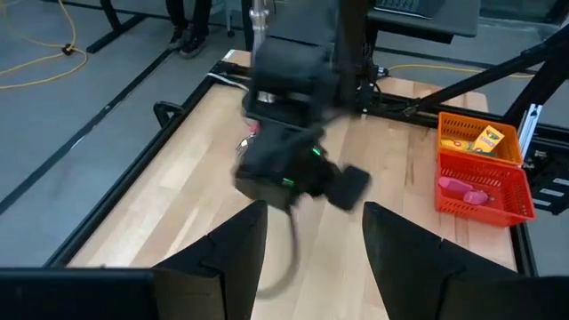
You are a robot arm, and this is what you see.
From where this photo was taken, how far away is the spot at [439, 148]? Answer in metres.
0.574m.
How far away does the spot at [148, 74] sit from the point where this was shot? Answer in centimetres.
238.8cm.
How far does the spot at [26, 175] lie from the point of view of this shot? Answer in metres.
1.707m.
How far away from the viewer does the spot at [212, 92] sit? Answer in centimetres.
78.1cm.
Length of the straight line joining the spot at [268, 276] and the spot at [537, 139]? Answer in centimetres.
66.1cm.
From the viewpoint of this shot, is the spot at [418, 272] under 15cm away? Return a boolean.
True
